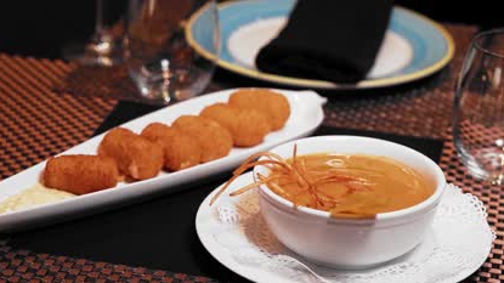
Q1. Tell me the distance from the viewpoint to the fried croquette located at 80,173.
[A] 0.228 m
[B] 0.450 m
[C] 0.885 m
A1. C

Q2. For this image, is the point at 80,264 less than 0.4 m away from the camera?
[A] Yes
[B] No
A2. B

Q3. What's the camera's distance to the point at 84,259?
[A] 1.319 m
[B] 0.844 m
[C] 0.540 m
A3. B

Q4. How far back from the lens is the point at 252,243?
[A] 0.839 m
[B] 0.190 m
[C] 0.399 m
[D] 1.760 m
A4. A

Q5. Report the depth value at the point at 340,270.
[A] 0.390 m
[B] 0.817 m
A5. B

